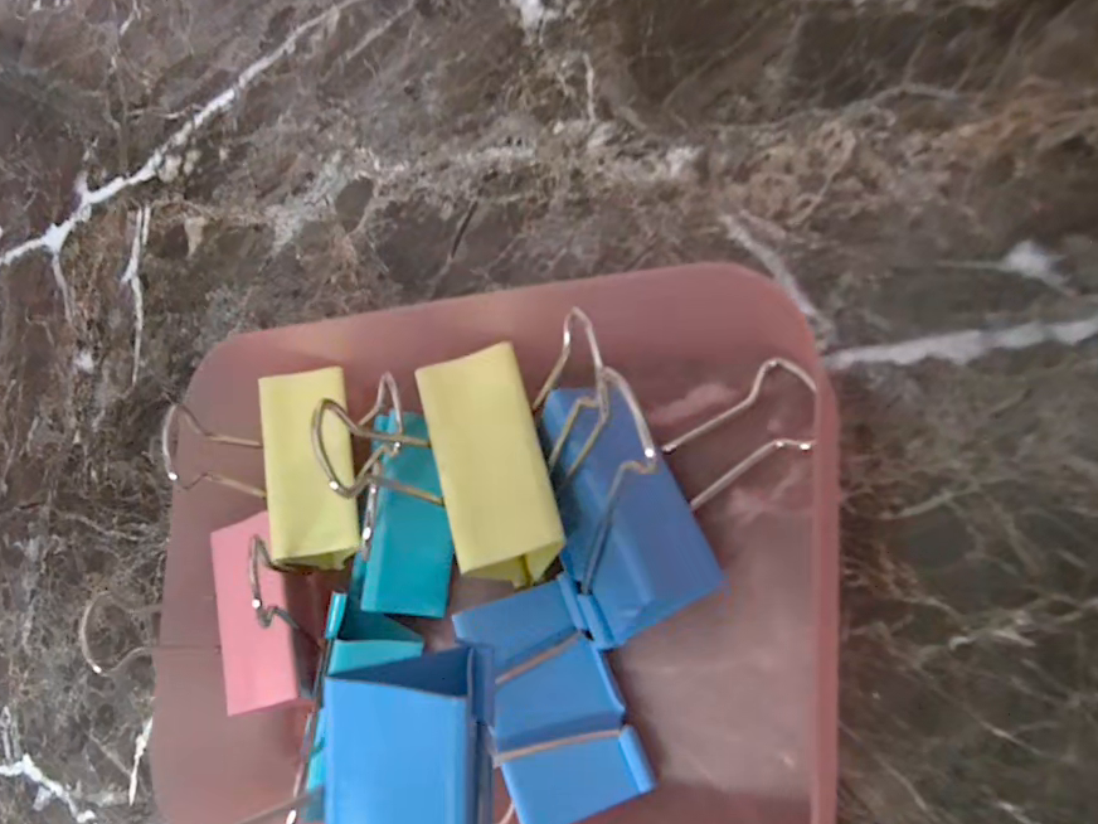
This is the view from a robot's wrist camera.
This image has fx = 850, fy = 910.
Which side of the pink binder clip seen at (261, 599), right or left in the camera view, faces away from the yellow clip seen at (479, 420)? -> left
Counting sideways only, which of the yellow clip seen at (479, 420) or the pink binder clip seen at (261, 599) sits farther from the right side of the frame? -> the pink binder clip
